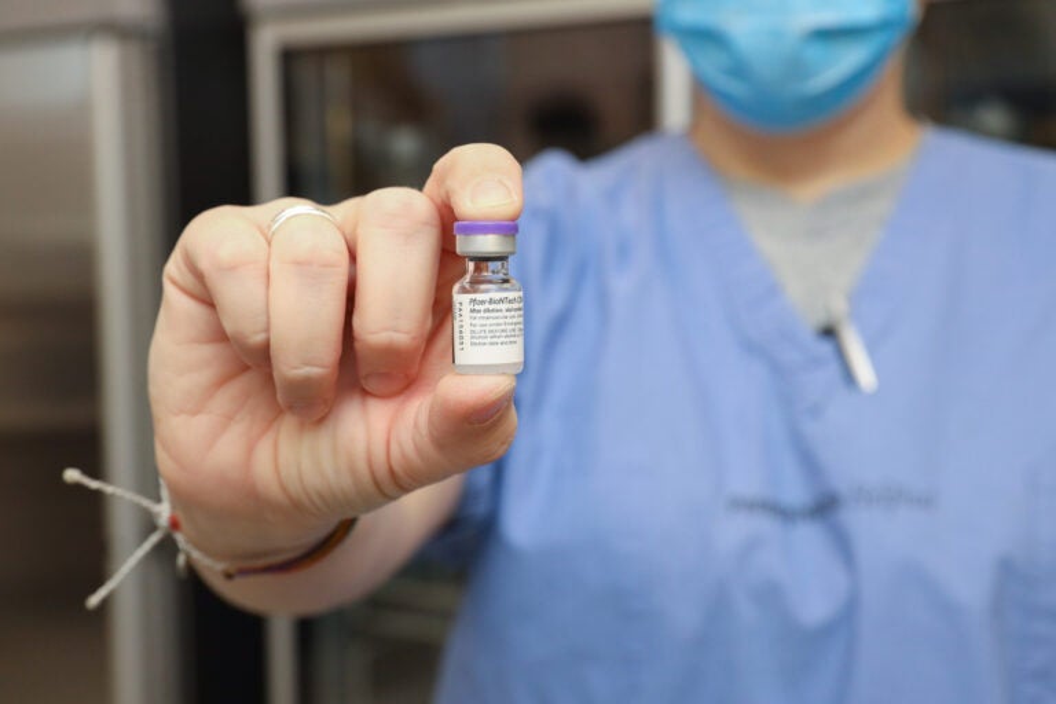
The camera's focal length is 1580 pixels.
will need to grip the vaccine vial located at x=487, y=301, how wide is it 1.8 centimetres.
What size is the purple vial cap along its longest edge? 1.5 centimetres.
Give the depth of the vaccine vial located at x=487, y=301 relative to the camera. 39.0 centimetres.
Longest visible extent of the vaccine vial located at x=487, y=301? 3.7 centimetres.
